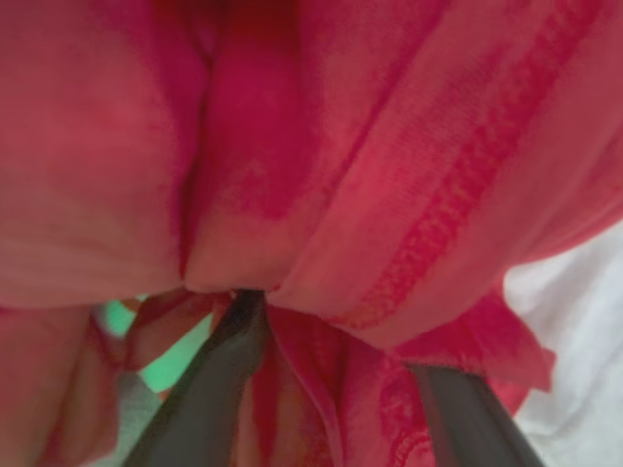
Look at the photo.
- Checking: how far is the spot at pixel (575, 404) from my camera right now?
- 3.4 in
- Can you estimate how far the spot at pixel (589, 282) is from the spot at pixel (585, 299)?
- 0.2 in
- For this image, is the spot at pixel (600, 259) less than 2 in away from the camera? (Y/N)
- N
- So how far away from us is the spot at pixel (605, 322) in this picture?
- 3.3 in
- depth of the spot at pixel (585, 357)
- 3.3 in
- Between the spot at pixel (585, 357) and the spot at pixel (598, 387), how far is it?
- 0.5 in
- How far into the scene is the spot at pixel (585, 299), counting from the camera?
- 3.2 in
- What is the distance between the camera and the spot at pixel (598, 387)?
- 3.4 in
